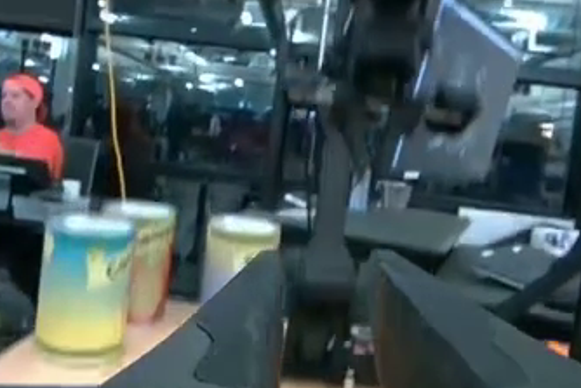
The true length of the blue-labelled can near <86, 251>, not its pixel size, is 9.8 centimeters.
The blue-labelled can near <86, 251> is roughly 6.2 centimeters across.
